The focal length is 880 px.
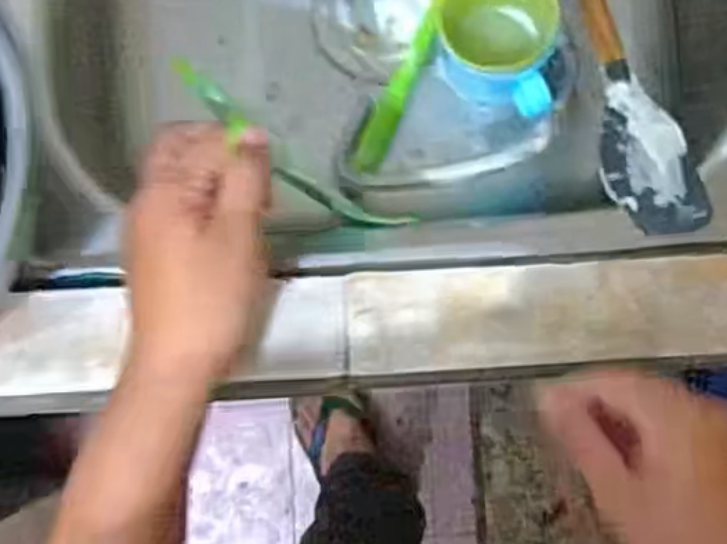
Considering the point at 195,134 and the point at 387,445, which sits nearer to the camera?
the point at 195,134

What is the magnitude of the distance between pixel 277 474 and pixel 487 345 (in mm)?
858

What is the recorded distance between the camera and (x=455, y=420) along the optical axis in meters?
1.279

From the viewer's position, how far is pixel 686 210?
19.51 inches

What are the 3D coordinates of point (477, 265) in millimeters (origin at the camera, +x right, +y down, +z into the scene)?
(63, -4, 483)

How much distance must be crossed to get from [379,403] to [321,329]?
0.783 meters

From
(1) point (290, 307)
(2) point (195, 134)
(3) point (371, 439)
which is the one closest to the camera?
(2) point (195, 134)

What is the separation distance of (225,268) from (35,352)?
157mm

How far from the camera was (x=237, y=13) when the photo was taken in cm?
65.4

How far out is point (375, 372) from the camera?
1.592 feet

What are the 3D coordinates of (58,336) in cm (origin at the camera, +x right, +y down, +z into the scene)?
(-16.8, 3.5, 49.2)

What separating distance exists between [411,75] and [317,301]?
0.745 ft

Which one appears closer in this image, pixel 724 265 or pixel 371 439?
pixel 724 265

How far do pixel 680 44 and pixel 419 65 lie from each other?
185 mm

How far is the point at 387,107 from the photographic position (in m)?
0.628

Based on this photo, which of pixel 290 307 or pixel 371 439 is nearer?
pixel 290 307

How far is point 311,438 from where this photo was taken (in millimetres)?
1241

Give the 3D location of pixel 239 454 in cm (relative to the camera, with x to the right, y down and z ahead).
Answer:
(-17.6, 25.9, 127.9)

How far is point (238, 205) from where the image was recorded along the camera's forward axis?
15.58 inches

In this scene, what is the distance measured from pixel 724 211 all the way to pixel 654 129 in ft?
0.210

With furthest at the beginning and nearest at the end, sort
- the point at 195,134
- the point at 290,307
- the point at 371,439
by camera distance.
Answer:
the point at 371,439, the point at 290,307, the point at 195,134

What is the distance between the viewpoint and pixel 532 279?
479mm

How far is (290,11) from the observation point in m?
0.661
